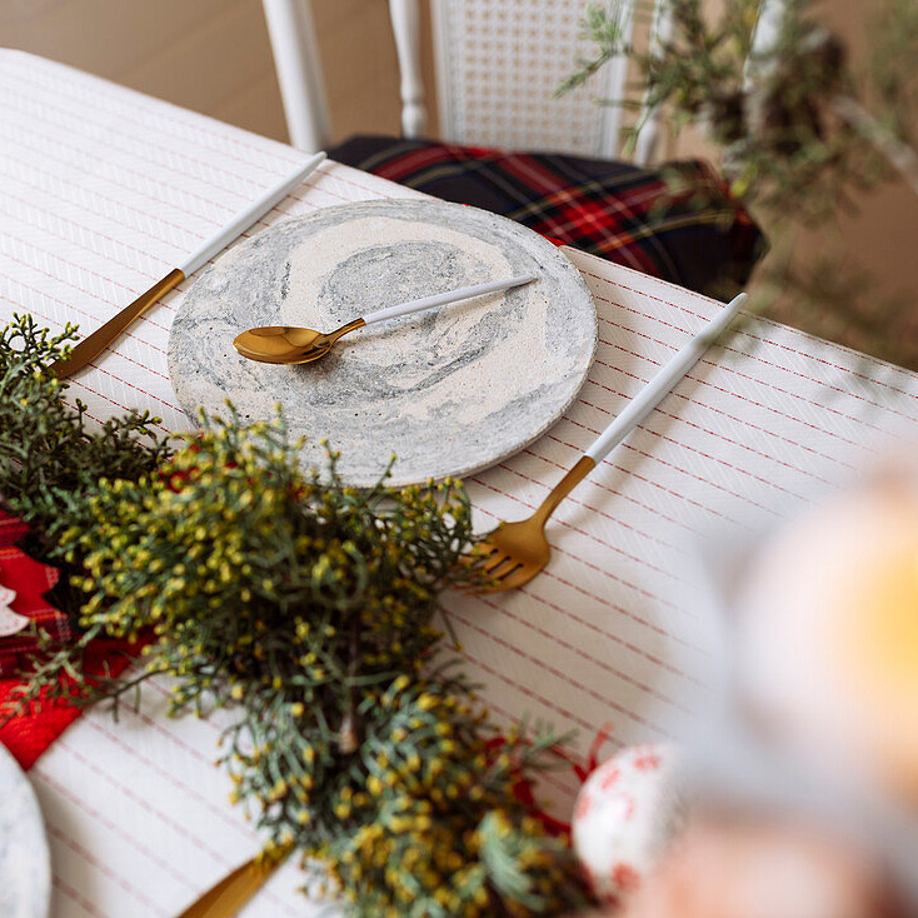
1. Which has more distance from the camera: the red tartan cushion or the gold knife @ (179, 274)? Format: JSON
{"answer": "red tartan cushion"}
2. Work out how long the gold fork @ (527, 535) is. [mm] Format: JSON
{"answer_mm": 208}
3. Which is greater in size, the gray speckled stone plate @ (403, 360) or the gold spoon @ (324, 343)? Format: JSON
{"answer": "gray speckled stone plate"}
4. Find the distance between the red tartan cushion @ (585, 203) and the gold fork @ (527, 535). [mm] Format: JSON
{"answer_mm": 561}
